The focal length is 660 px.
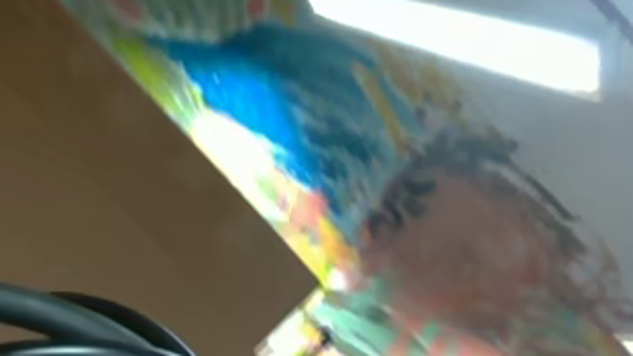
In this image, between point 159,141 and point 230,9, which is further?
point 230,9

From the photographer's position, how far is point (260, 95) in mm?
2559

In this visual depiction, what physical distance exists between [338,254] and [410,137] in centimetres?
55.6

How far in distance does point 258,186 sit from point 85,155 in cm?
159.1

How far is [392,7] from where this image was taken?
7.208ft

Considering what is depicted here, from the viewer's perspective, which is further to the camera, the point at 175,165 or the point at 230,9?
the point at 230,9

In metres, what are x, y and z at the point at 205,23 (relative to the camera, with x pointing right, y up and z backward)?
(-0.436, 0.599, -2.569)

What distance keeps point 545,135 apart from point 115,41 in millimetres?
1729

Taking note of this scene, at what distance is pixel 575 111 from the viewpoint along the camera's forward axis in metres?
2.638

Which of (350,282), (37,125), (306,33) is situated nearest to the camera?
(37,125)

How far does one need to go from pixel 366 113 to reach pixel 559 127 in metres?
0.756

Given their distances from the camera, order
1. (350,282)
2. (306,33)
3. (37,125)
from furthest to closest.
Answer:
(306,33) > (350,282) > (37,125)

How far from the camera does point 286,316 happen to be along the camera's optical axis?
920 millimetres

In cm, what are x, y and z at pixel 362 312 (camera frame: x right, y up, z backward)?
(17.1, -51.3, -247.2)

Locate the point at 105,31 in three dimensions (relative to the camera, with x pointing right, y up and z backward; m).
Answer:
(-0.809, 0.560, -2.475)

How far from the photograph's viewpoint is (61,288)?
2.805ft

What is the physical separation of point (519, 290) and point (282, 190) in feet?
3.345

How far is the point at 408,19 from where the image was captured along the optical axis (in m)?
2.172

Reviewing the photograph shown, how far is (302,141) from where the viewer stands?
100.82 inches

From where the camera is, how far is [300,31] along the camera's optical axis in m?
2.647

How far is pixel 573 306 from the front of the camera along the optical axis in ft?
8.764

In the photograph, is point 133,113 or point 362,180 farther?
point 362,180

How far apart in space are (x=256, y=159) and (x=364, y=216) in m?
0.473
